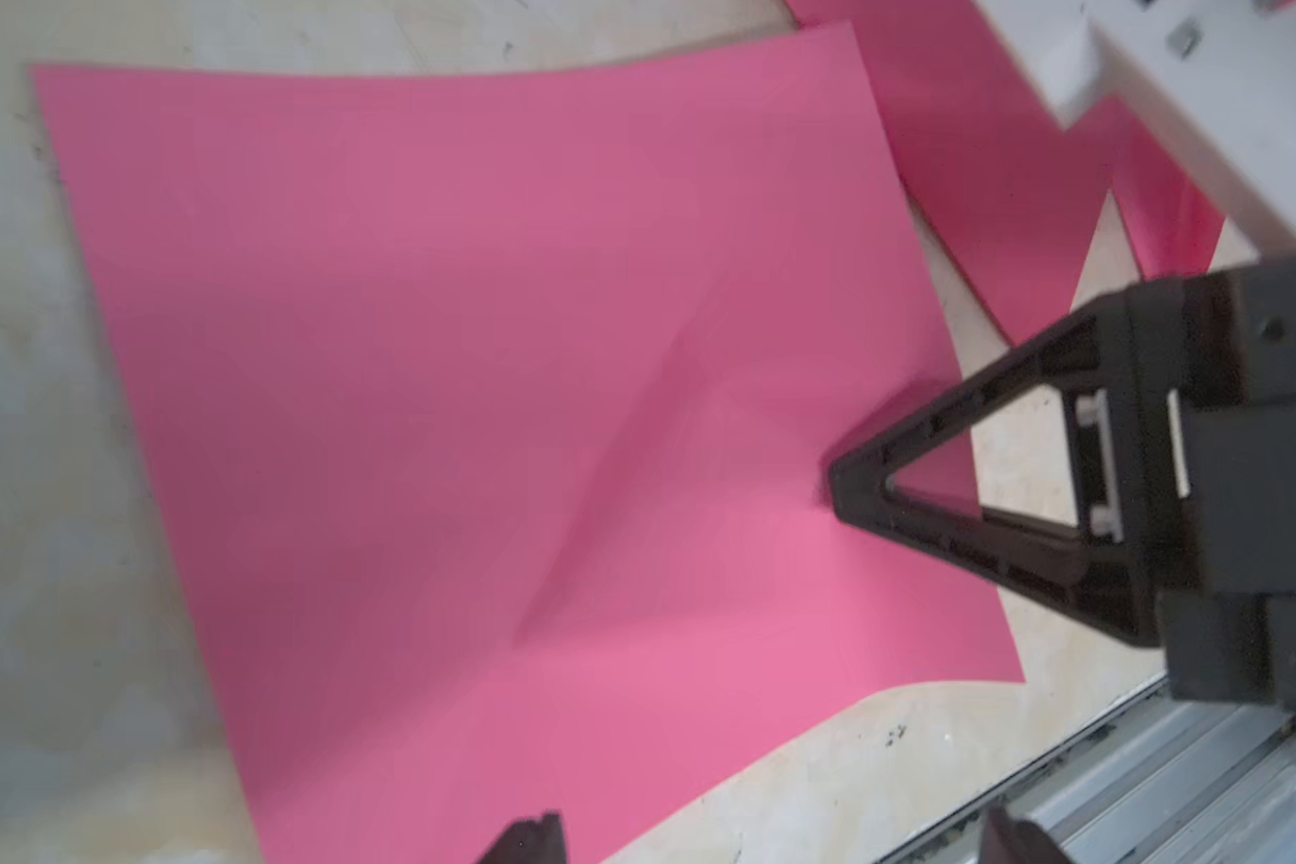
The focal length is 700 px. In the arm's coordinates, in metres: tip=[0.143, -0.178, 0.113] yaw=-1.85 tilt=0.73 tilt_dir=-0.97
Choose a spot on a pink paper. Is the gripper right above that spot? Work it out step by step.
Pink paper: at (509, 330)
Where the gripper would land: (556, 665)
Gap right in the image ~ -0.013 m
Gap up in the image ~ 0.079 m
Image right, in the arm's axes = (cos(yaw), sin(yaw)) = (cos(-1.85), sin(-1.85)) = (-0.276, -0.961)
Image up, in the arm's axes = (-sin(yaw), cos(yaw)) = (0.961, -0.276)
Move = gap right * image right + gap up * image up = -0.013 * (-0.276, -0.961) + 0.079 * (0.961, -0.276) = (0.080, -0.009) m
Goal = tip + move = (0.143, -0.178) + (0.080, -0.009) = (0.223, -0.187) m
Length of the move = sqrt(0.080**2 + (-0.009)**2) = 0.081 m
Lined up (within 0.02 m)? 0.081 >= 0.02, so no
